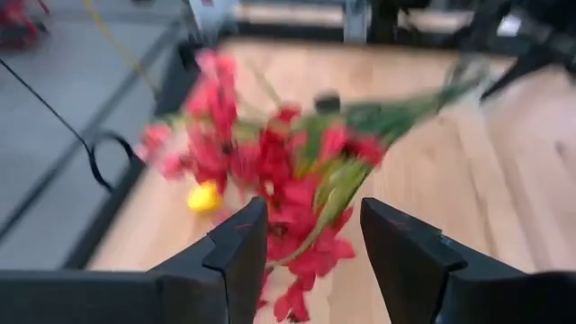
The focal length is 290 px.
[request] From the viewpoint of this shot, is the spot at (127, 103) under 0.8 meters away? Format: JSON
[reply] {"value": false}
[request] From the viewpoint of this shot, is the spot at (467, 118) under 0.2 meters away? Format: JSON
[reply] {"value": false}
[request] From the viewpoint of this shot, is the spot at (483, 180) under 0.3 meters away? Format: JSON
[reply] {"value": false}
